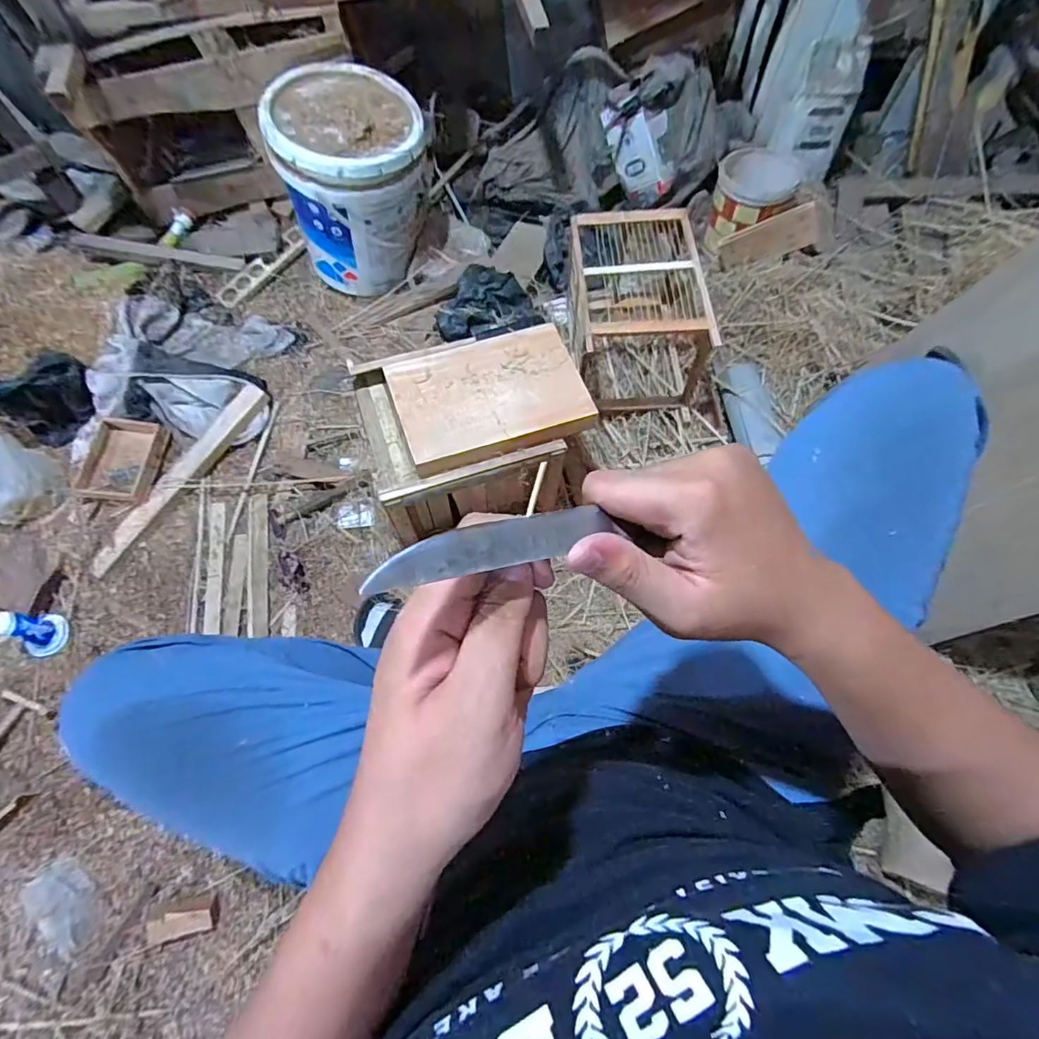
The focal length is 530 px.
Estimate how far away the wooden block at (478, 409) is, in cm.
82.5
